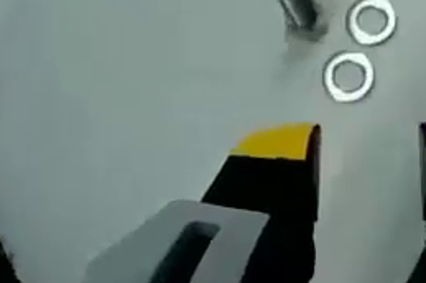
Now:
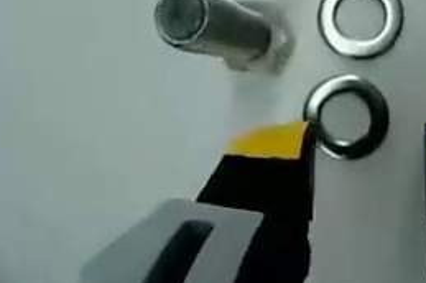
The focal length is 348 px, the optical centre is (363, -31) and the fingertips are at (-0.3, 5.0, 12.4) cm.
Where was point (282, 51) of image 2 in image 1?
[320, 29]
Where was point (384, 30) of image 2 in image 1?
[384, 31]
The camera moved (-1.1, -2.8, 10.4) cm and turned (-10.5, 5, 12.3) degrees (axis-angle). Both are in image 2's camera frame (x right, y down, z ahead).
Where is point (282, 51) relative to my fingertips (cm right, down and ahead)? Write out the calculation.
Same point in image 1: (320, 29)
Lens distortion: small
Without the rotation = (320, 29) rotated by (10.5, -5, -12.3) degrees = (297, -24)
Disparity in y = -24 - 51 = -75 px
Pixels from centre = -24 - (-31) = 7 px
Depth = (focal length * move down - pixels from centre * move ahead) / disparity = (348 * (-2.8) - 7 * 10.4) / (-75) = (-974.4 - 72.8) / (-75) = -1047.2 / (-75) = 14.0 cm
Right of the camera: about -3.4 cm
Down from the camera: about 3.4 cm
From the fingertips = (right, down, depth) - fingertips = (-3.4, 3.4, 14.0) - (-0.3, 5.0, 12.4) = (-3.1, -1.6, 1.6) cm
If I closed now, would that point be between the fingertips? no
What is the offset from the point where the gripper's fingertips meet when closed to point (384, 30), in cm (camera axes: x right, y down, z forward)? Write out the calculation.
Same point in image 1: (384, 31)
Lens distortion: small
Without the rotation = (384, 31) rotated by (10.5, -5, -12.3) degrees = (359, -36)
Disparity in y = -36 - 30 = -66 px
Pixels from centre = -36 - (-31) = -5 px
Depth = (focal length * move down - pixels from centre * move ahead) / disparity = (348 * (-2.8) - (-5) * 10.4) / (-66) = (-974.4 - (-52)) / (-66) = -922.4 / (-66) = 14.0 cm
Right of the camera = (x - centre x) * depth / focal length = (384 - 363) * 14.0 / 348 = 0.8 cm
Down from the camera = (y - centre y) * depth / focal length = (30 - (-31)) * 14.0 / 348 = 2.5 cm
From the fingertips = (right, down, depth) - fingertips = (0.8, 2.5, 14.0) - (-0.3, 5.0, 12.4) = (1.1, -2.5, 1.6) cm
If I closed now, would that point be between the fingertips? no
